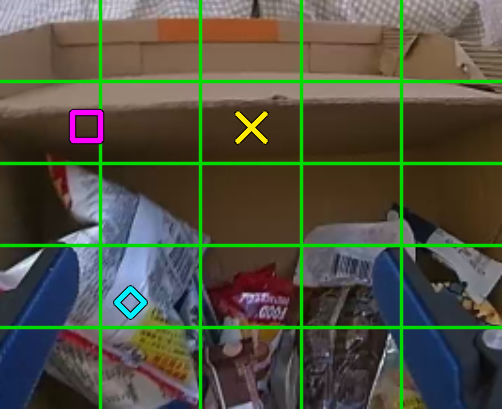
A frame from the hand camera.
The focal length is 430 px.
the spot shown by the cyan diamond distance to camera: 155 millimetres
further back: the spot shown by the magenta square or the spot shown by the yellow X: The spot shown by the yellow X
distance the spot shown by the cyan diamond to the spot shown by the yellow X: 94 millimetres
